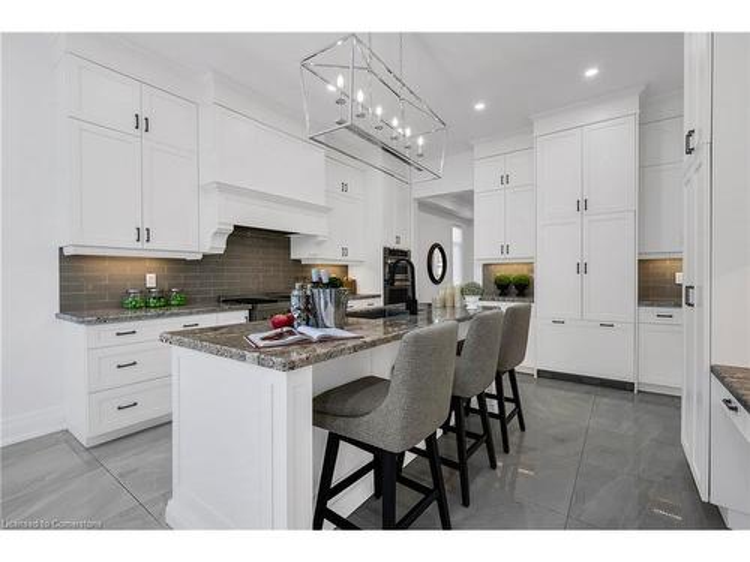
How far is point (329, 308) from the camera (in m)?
1.632
